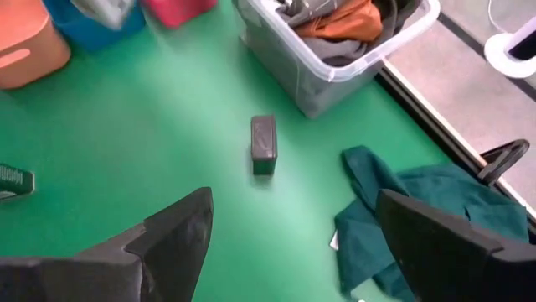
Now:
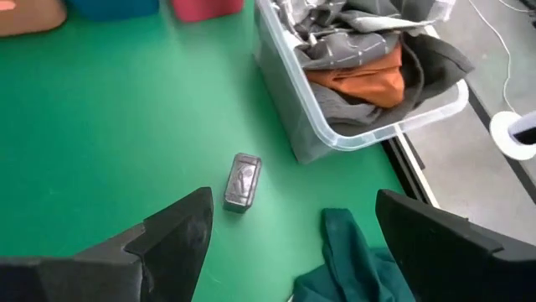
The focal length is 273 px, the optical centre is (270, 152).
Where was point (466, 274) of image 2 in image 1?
on the gripper
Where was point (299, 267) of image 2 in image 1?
[335, 206]
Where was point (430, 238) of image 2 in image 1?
on the gripper
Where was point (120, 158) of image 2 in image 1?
[152, 157]
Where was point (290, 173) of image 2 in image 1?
[303, 129]
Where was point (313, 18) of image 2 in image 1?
out of view
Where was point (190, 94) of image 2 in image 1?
[195, 87]
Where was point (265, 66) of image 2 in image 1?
[252, 43]
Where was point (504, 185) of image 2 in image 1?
[515, 106]
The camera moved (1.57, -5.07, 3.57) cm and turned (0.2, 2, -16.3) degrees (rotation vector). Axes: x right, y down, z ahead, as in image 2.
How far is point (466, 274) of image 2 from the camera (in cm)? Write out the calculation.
In image 1: it moves with the camera, so can't triangulate
Depth by eye ≈ 6.4 cm
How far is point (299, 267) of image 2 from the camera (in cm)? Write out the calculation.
In image 1: (335, 206)
Lens distortion: small
Corrected for the turn = (335, 206) rotated by (-0.2, -2, 16.3) degrees = (307, 221)
Disparity in y = 221 - 267 = -46 px
Pixels from centre = 221 - 152 = 69 px
Depth = (focal length × move down - pixels from centre × move ahead) / disparity = (273 × (-5.07) - 69 × 3.57) / (-46) = (-1384.11 - 246.33) / (-46) = -1630.44 / (-46) = 35.4 cm
